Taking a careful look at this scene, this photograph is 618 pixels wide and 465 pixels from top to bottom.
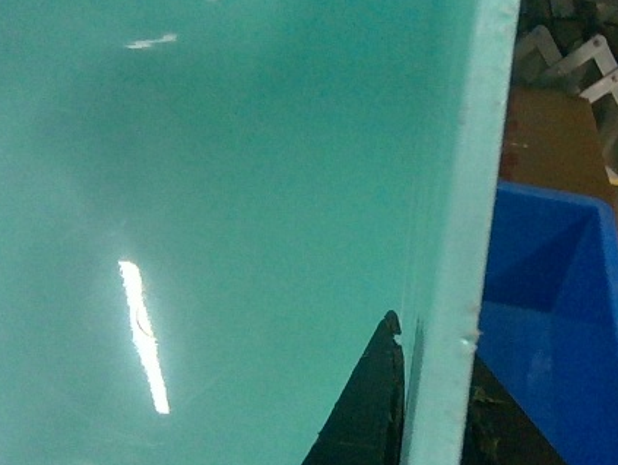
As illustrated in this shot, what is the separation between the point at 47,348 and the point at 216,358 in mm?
49

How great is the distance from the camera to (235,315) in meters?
0.157

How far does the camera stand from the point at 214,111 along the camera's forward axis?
168 mm

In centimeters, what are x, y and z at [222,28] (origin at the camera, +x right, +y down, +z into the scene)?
(-2.5, -5.9, 16.9)

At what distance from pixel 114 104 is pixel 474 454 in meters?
0.143

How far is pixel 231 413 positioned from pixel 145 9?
0.116 metres

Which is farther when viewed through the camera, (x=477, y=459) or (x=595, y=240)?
(x=595, y=240)

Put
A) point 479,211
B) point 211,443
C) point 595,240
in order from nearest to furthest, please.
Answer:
1. point 479,211
2. point 211,443
3. point 595,240

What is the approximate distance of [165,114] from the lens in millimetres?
171

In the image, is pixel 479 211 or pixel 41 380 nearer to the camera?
pixel 479 211

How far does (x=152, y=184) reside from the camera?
169mm

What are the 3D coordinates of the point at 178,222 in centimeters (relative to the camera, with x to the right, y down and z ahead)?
(-3.5, -0.3, 16.5)

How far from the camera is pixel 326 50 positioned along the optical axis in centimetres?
16.0

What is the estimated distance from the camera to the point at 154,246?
16.5 centimetres

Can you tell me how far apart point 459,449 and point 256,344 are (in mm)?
91

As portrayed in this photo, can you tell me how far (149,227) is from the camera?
0.167 m

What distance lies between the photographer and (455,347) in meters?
0.069

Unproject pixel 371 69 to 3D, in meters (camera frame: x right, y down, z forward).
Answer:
(0.017, -0.044, 0.157)

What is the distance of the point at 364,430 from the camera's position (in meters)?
0.074

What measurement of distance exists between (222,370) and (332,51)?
0.090m

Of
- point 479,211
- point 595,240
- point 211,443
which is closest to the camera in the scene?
point 479,211

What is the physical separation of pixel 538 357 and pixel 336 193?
80.8 centimetres
